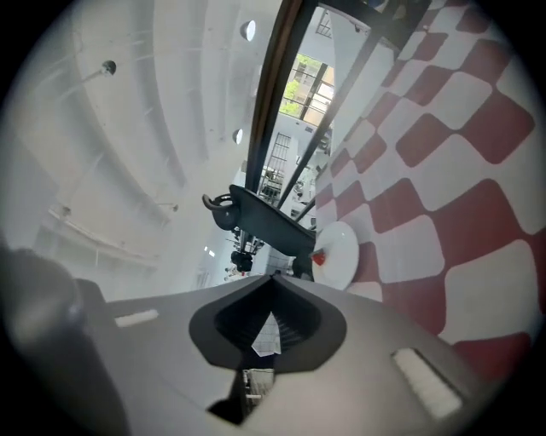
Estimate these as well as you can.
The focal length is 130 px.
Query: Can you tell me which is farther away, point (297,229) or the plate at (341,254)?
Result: point (297,229)
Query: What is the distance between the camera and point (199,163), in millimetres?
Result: about 4503 mm
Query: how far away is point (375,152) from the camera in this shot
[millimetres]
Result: about 218 mm
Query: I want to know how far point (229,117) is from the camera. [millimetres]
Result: about 4664 mm
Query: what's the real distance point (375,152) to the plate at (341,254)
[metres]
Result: about 0.235 m
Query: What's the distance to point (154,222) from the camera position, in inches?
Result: about 113.8 in
